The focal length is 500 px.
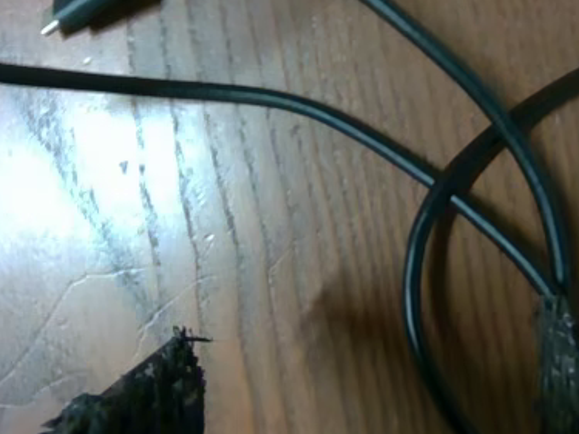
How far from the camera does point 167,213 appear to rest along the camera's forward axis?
0.456 feet

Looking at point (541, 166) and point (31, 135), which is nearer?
point (541, 166)

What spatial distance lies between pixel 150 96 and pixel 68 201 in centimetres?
3.7

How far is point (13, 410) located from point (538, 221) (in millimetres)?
153

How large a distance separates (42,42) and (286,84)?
67 mm

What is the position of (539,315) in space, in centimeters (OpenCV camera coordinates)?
(6.5, 2.6, 12.4)

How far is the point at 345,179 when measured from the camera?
129mm

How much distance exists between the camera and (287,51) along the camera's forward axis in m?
0.128

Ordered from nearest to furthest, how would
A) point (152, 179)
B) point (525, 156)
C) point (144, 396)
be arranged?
1. point (144, 396)
2. point (525, 156)
3. point (152, 179)

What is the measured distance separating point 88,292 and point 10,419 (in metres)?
0.044

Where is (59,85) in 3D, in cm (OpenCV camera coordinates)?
(-6.1, -3.5, 14.1)

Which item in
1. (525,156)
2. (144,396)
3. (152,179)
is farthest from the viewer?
(152,179)

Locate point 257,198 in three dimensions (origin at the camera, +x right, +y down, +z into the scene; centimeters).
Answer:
(-0.8, -0.5, 13.4)

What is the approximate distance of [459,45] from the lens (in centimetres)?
12.0

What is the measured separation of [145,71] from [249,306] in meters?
0.068

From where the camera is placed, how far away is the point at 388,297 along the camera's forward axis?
131 millimetres

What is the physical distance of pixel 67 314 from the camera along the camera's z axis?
0.147 metres

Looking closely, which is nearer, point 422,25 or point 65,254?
point 422,25

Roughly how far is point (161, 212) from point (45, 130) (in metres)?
0.039

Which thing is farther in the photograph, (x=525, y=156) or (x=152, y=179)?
(x=152, y=179)

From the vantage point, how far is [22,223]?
0.482 feet

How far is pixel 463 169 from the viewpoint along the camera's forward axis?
0.399ft

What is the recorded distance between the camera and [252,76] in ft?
0.429
